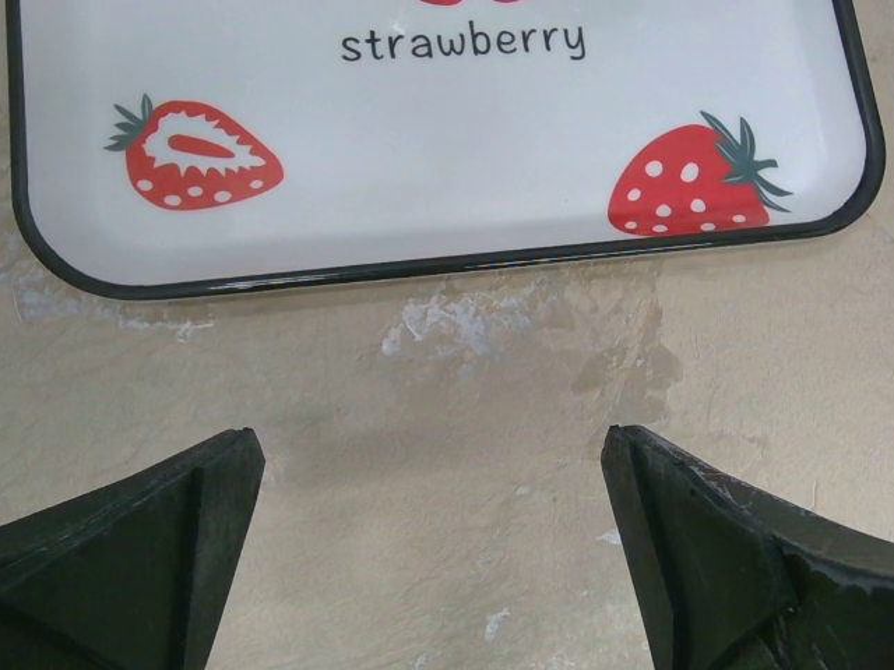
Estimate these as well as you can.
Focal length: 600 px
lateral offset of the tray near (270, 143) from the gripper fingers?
About 7.2 centimeters left.
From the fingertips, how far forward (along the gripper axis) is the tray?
Around 14.2 centimeters forward.
